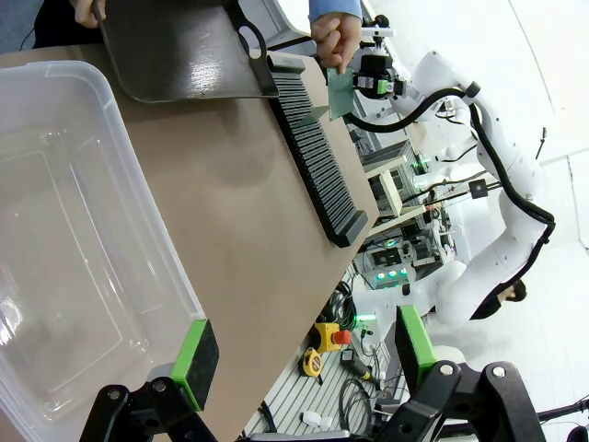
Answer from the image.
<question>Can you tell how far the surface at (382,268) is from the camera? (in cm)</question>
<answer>approx. 308.6 centimetres</answer>
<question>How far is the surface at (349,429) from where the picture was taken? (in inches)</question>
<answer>approx. 34.9 inches</answer>
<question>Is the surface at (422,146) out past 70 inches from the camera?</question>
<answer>yep</answer>
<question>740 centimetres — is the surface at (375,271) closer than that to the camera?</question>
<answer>yep</answer>
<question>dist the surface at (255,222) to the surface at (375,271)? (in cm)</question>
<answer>approx. 267.6 centimetres</answer>
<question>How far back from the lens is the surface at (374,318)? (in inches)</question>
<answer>approx. 40.0 inches</answer>
